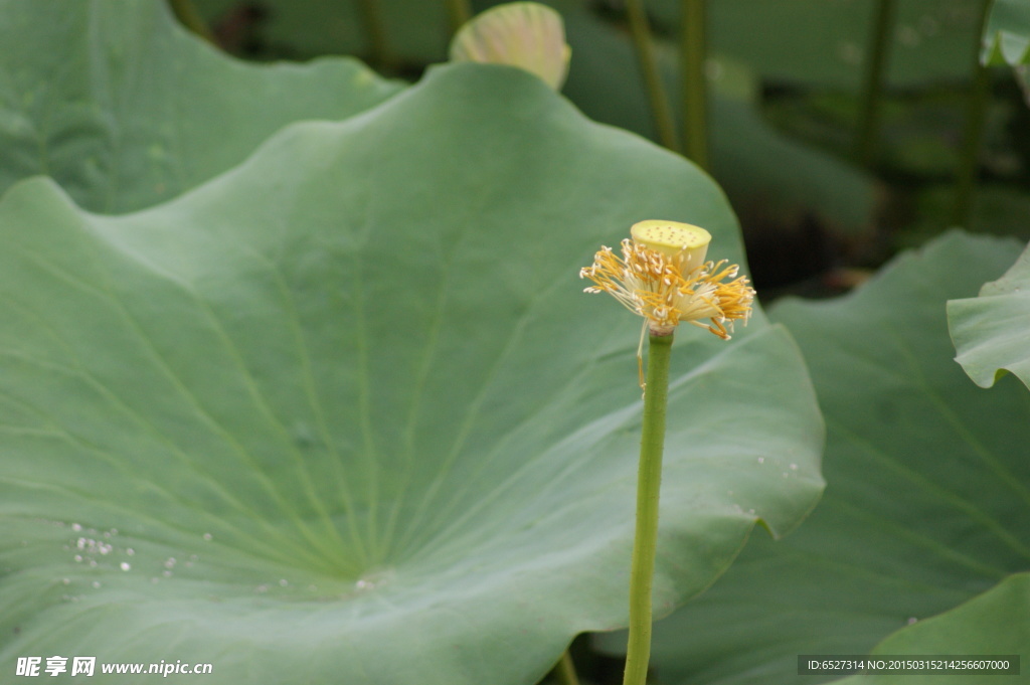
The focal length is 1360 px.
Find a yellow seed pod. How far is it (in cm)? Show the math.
Pixel: (674, 241)
Endpoints: (631, 227), (706, 252)
Apparent span = sqrt((706 - 631)^2 + (252 - 227)^2) = 79 px
True span ≈ 2.9 cm
Depth = focal length * true span / apparent span = 1360 * 2.9 / 79 = 49.9 cm
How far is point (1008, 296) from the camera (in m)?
0.620
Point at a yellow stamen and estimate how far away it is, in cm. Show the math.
Pixel: (671, 282)
Endpoints: (596, 254), (751, 304)
Apparent span = sqrt((751 - 596)^2 + (304 - 254)^2) = 163 px
True span ≈ 6.0 cm
Depth = focal length * true span / apparent span = 1360 * 6.0 / 163 = 50.1 cm
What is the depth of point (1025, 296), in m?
0.616
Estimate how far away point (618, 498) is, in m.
0.649
